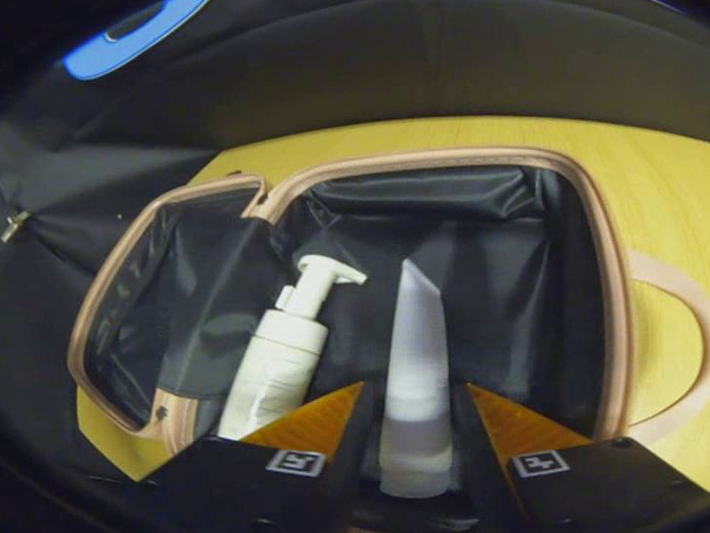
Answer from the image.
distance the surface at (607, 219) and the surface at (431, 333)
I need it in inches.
4.6
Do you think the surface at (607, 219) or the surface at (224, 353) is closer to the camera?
surface at (607, 219)
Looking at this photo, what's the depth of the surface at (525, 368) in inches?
5.8
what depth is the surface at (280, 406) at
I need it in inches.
6.9
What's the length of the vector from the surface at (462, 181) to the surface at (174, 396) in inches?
10.4
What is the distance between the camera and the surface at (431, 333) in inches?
6.5
